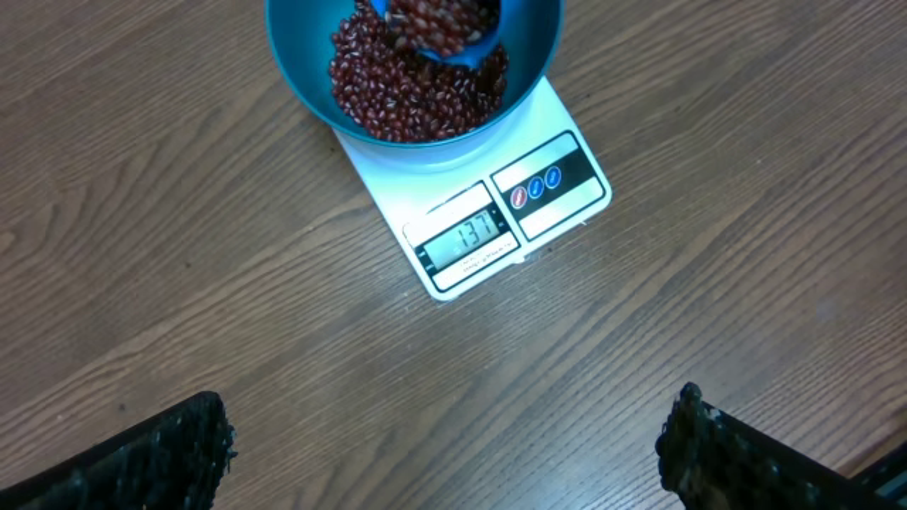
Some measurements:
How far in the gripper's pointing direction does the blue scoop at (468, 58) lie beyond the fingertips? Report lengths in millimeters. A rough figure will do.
260
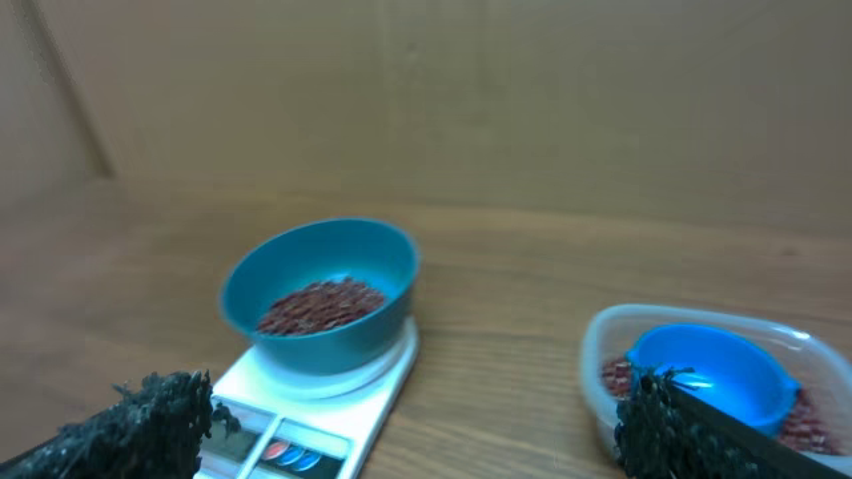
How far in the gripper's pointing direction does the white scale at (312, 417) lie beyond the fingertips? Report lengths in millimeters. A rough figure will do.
179
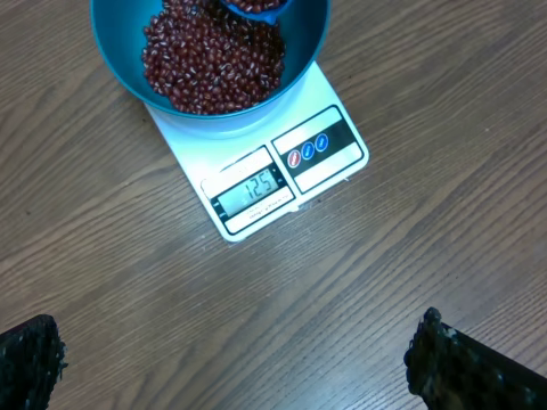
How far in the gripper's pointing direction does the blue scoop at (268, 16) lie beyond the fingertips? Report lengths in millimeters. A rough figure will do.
212
